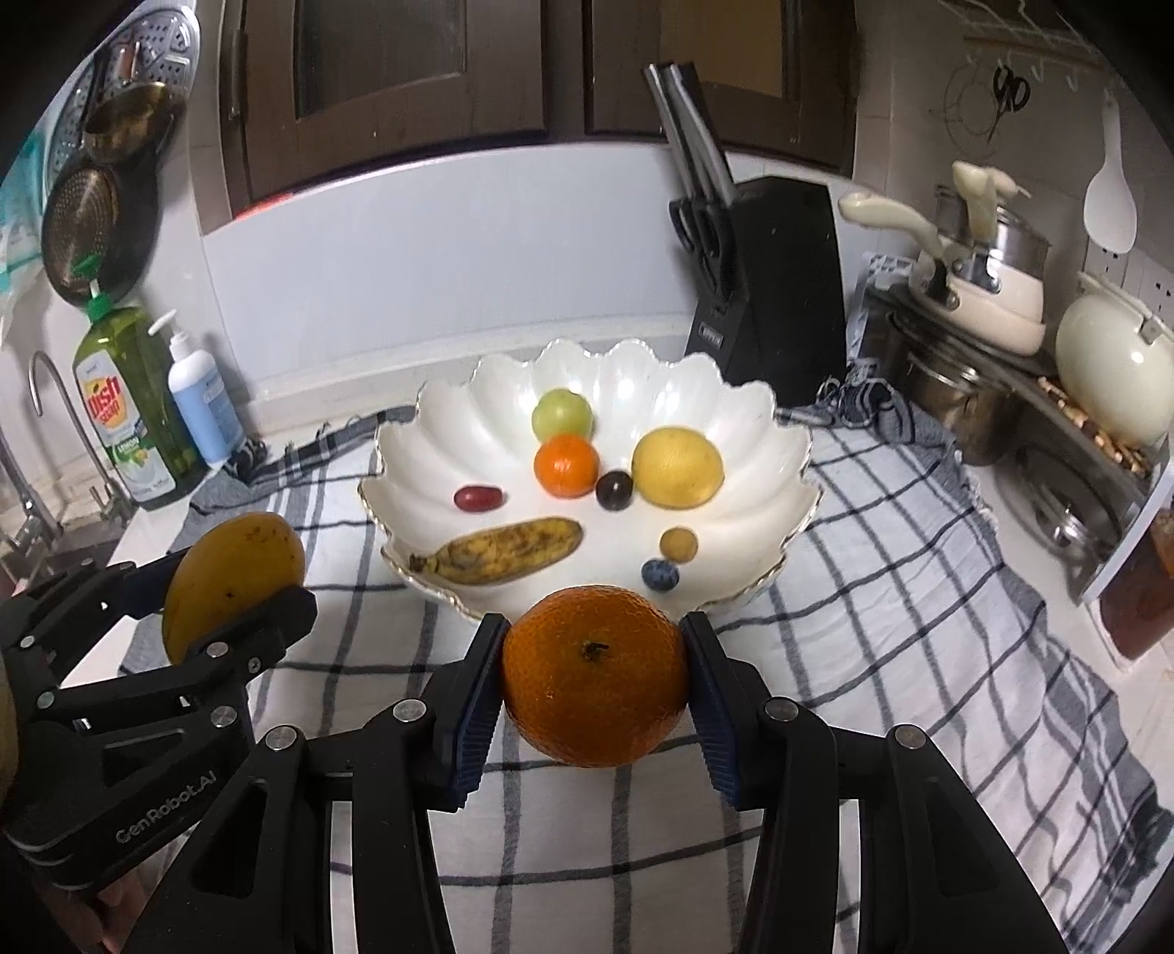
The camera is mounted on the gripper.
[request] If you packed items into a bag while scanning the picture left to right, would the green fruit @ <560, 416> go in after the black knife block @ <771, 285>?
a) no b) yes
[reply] a
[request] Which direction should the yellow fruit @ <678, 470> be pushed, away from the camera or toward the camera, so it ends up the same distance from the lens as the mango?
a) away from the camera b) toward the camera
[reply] b
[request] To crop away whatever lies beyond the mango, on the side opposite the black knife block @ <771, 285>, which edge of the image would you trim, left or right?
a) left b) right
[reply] a
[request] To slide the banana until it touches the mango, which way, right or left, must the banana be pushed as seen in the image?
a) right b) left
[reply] b
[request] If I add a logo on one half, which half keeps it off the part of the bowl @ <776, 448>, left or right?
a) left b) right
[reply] a
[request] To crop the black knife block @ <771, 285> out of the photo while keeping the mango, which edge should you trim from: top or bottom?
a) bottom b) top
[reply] b
